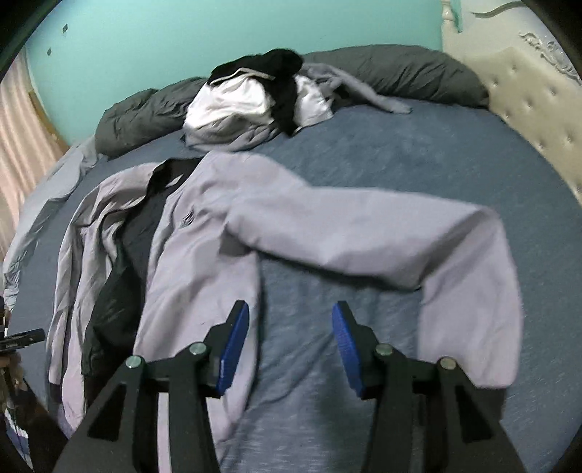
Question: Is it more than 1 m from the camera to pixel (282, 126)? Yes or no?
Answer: no

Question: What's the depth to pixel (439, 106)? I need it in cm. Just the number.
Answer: 51.6

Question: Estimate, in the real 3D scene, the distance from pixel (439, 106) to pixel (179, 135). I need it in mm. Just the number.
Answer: 940

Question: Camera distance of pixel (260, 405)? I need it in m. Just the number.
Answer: 0.195

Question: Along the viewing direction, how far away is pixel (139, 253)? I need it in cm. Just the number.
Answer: 34.7

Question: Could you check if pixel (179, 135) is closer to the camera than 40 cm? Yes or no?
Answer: no

